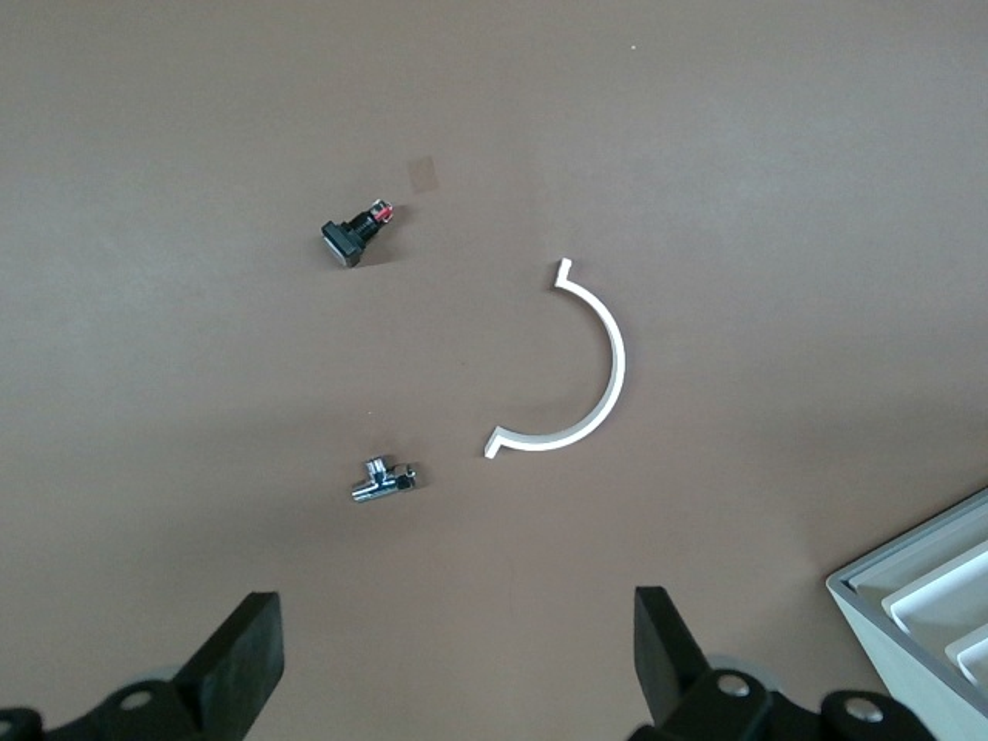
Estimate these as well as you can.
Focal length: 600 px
Distance from the fingertips to the white curved strip near (505, 439): 389 millimeters.
